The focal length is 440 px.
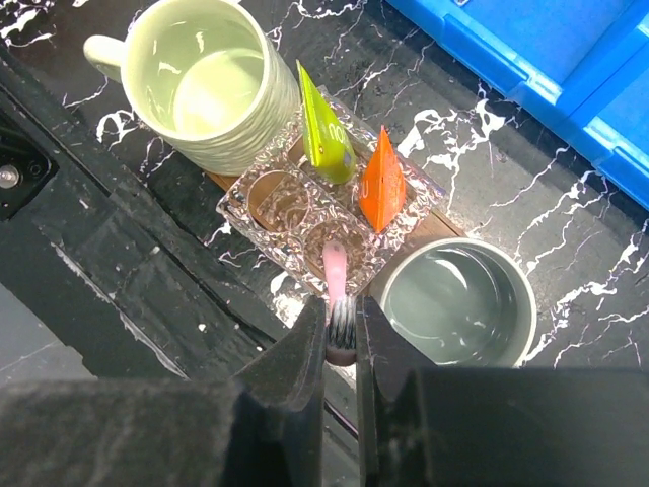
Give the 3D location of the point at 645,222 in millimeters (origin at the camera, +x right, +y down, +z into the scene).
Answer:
(263, -17, 342)

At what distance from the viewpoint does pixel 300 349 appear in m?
0.095

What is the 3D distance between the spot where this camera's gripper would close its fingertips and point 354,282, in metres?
0.109

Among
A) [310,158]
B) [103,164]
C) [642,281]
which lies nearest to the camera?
[310,158]

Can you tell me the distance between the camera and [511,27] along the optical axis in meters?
0.356

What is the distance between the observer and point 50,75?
40.1cm

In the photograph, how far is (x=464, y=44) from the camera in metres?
0.320

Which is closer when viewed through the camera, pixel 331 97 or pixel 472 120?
pixel 331 97

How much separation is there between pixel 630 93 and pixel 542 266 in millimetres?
159

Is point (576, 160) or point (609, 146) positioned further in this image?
point (576, 160)

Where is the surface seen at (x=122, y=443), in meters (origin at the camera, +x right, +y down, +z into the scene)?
(-0.014, 0.014, 0.031)

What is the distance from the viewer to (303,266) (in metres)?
0.262

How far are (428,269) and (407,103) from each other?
13.9 cm

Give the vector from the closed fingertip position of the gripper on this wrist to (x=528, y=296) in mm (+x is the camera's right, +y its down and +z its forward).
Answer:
(115, 11, 94)

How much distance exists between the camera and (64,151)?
15.74 inches

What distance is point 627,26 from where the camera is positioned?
0.267m

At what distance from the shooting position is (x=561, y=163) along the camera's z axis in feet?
1.152

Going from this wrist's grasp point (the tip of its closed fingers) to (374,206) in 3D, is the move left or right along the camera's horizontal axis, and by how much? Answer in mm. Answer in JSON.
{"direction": "right", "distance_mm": 24}

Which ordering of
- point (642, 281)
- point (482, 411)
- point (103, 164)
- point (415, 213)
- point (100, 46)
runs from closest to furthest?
point (482, 411), point (415, 213), point (100, 46), point (642, 281), point (103, 164)

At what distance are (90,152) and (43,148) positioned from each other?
0.044 m

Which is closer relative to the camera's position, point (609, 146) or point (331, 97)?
point (331, 97)

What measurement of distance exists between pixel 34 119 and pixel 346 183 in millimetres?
314

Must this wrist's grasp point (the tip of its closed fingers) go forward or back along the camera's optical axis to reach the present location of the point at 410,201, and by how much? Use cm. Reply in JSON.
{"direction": "forward", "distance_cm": 10.6}

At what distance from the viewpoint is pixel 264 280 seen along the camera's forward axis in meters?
0.373

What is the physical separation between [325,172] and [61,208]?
27.9cm

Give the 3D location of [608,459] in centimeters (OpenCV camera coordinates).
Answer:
(2.0, 1.5, 2.9)

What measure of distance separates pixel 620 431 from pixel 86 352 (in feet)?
1.409
